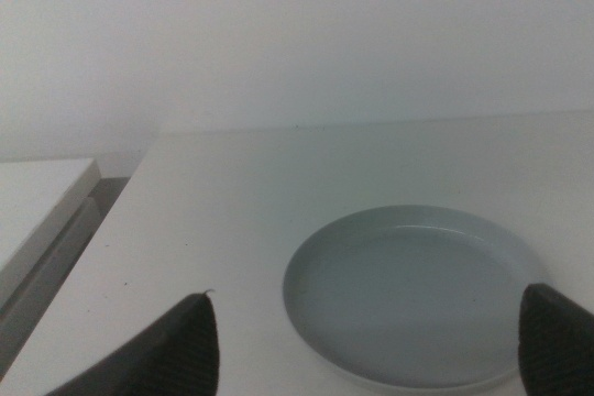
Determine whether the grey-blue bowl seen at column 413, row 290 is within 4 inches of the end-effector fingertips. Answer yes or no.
no

